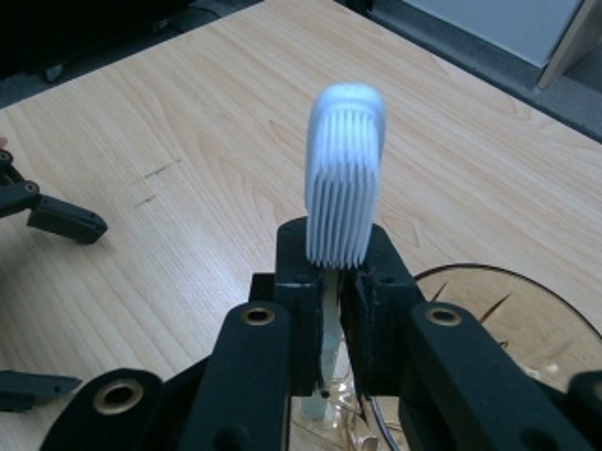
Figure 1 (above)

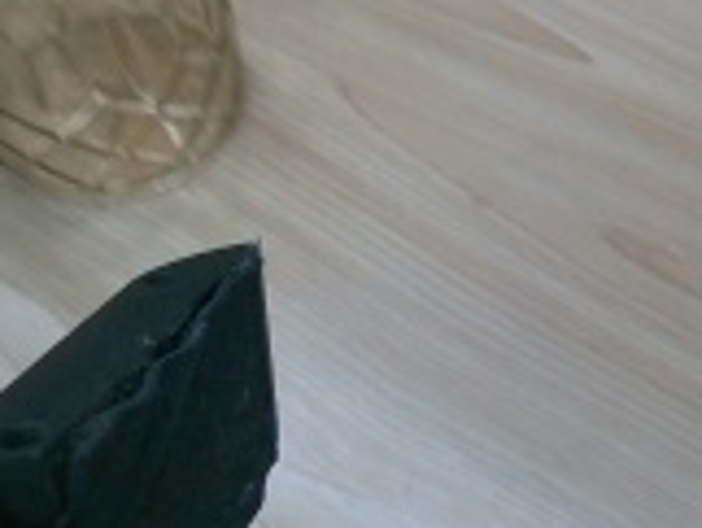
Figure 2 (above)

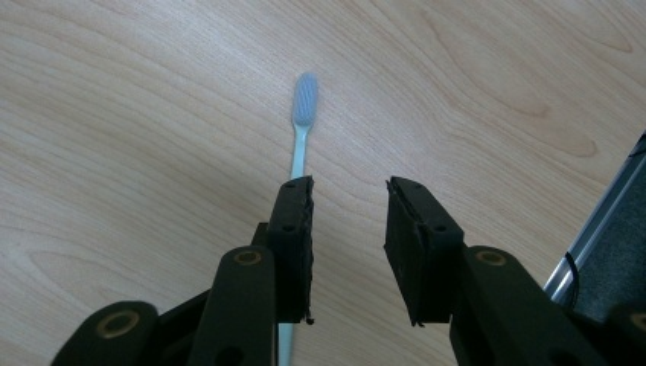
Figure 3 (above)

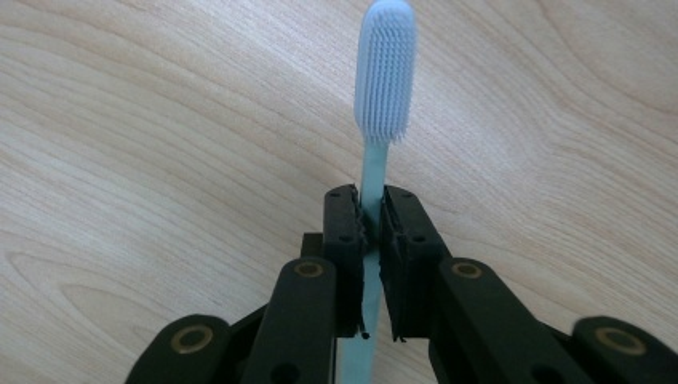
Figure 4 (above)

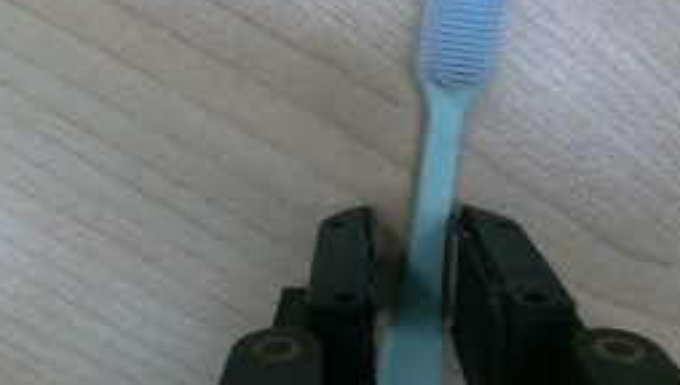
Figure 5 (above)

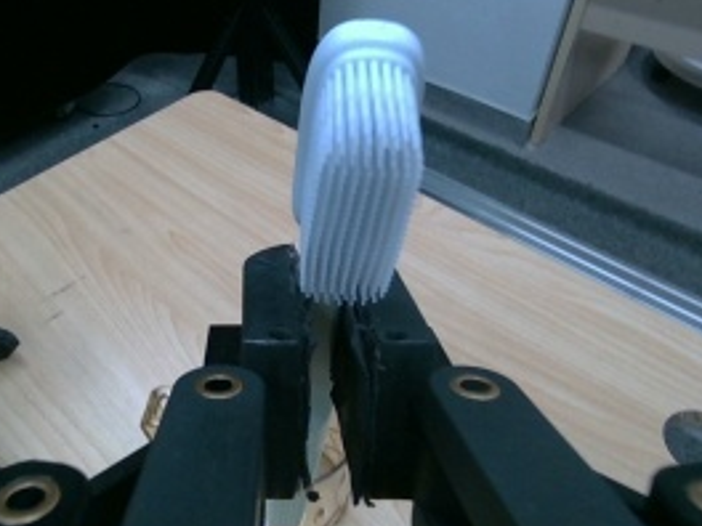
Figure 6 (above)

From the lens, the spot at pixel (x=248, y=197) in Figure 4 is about 16 cm away.
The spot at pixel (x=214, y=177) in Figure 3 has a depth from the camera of 18 cm.
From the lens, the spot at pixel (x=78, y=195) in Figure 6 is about 50 cm away.
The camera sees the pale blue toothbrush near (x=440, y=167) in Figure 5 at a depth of 10 cm.
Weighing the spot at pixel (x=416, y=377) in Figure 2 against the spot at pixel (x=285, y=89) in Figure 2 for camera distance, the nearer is the spot at pixel (x=416, y=377) in Figure 2.
